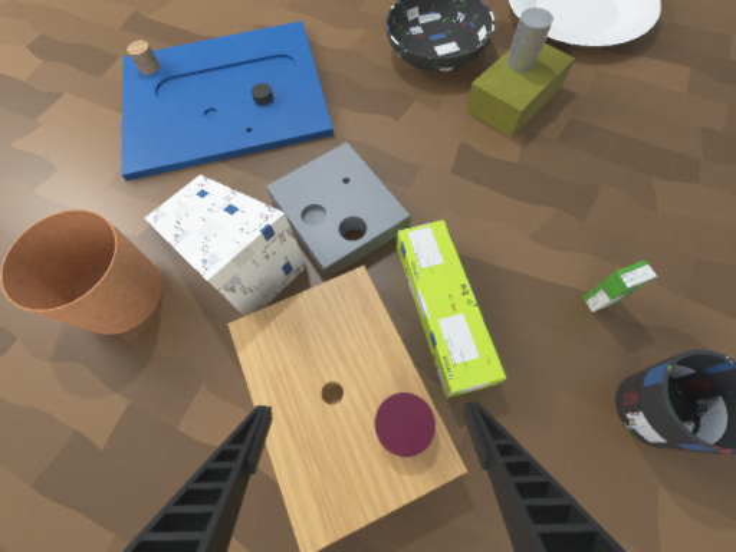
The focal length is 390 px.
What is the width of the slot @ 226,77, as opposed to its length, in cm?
4 centimeters.

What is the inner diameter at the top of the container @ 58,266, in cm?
8 centimeters.

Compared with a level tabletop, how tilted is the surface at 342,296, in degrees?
0°.

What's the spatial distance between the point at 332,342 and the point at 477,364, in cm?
10 centimeters.

